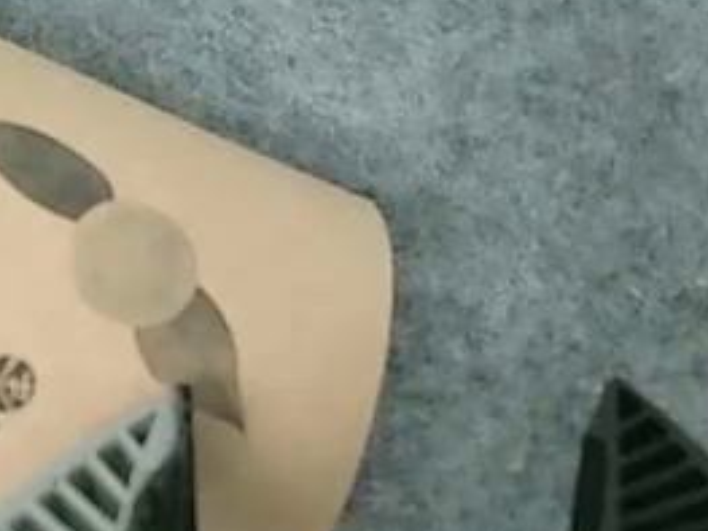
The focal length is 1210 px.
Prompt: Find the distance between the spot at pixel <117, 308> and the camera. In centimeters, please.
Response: 13.5 centimeters

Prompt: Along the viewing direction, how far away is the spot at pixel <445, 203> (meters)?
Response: 0.197 meters

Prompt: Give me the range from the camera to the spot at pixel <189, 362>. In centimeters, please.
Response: 14.0 centimeters

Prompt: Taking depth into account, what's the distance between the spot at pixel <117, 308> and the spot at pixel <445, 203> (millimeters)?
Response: 76 millimeters

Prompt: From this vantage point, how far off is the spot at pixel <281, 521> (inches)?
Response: 6.0 inches

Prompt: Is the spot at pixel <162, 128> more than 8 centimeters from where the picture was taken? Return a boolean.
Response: True

